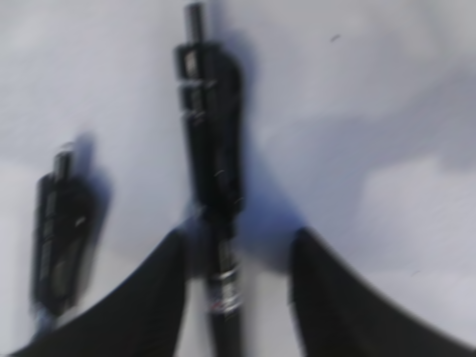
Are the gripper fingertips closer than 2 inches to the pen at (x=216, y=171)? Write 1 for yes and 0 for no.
1

